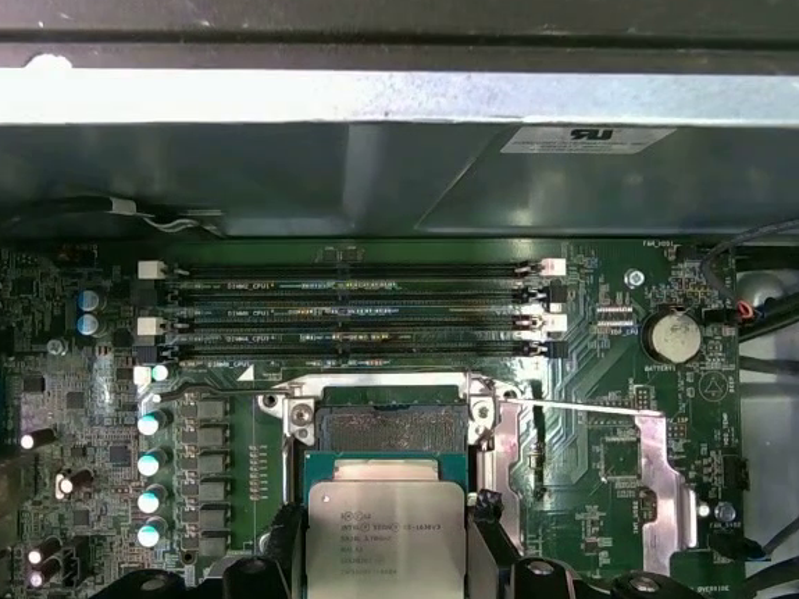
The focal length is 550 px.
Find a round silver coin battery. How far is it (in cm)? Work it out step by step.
Pixel: (673, 335)
Opposite edges: (651, 325), (700, 349)
Apparent size = sqrt((700 - 651)^2 + (349 - 325)^2) = 55 px
Actual size: about 2.2 cm
Distance = focal length * actual size / apparent size = 550 * 2.2 / 55 = 22.0 cm
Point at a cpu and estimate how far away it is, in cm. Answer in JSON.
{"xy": [385, 559], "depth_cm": 14.8}
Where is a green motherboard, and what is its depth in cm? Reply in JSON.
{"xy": [605, 470], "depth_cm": 21.9}
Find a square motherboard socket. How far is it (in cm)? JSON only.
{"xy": [389, 416], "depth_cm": 21.3}
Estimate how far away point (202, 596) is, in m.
0.11
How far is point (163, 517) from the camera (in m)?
0.21
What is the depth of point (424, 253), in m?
0.22
